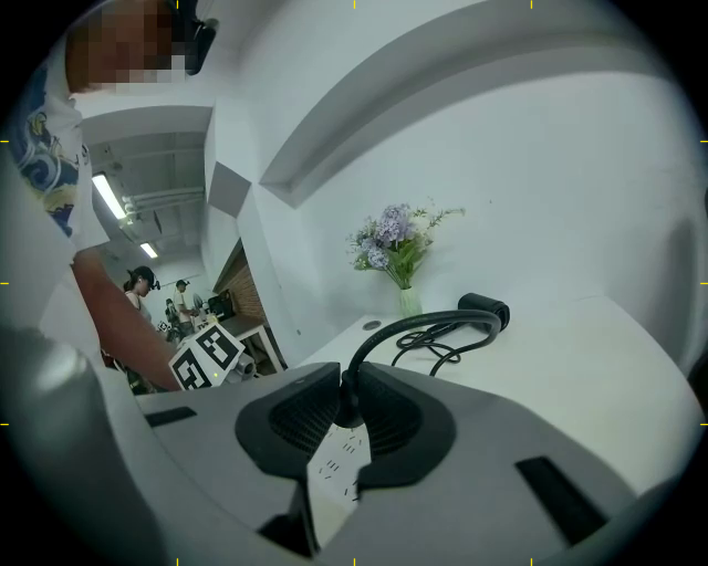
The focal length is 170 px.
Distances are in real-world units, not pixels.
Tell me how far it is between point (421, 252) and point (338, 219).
15.4 inches
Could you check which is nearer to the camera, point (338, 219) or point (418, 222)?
point (418, 222)
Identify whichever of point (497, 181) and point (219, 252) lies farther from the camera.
point (219, 252)
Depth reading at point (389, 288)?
23.7 inches
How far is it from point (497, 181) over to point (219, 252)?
102.2 inches
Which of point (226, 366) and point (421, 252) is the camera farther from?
point (421, 252)
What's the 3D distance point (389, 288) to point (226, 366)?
20.8 inches
